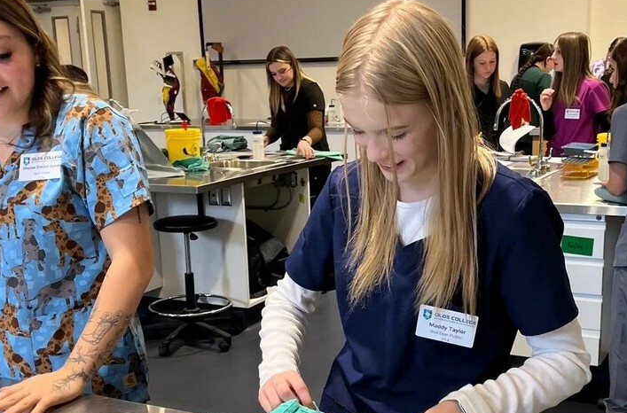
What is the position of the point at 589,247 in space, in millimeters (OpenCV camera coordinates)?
(1019, 152, 2529)

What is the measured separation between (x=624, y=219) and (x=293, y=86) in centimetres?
248

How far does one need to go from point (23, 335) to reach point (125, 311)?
190mm

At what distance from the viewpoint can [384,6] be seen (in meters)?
0.96

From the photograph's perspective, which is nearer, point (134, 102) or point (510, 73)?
point (510, 73)

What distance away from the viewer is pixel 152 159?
374 centimetres

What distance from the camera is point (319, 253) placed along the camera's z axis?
1128mm

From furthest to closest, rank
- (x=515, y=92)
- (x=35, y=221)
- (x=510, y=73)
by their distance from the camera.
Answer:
(x=510, y=73) > (x=515, y=92) > (x=35, y=221)

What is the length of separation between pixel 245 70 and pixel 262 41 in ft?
1.14

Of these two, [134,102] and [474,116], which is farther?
[134,102]

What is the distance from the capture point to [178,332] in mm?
3489

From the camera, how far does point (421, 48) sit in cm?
90

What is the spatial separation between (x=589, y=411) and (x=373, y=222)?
6.77ft

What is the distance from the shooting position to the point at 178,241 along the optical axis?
3726 millimetres

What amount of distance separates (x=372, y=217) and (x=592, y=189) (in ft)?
6.73

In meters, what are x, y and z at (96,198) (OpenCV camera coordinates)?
(-0.36, -0.01, 1.17)

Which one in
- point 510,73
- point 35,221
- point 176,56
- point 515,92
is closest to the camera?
point 35,221

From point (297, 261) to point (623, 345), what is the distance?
171 cm

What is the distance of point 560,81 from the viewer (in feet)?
12.5

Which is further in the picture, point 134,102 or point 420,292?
point 134,102

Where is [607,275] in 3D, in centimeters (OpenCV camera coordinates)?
(111, 26, 257)

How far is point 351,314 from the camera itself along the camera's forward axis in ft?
3.49

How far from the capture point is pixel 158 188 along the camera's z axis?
11.2 feet
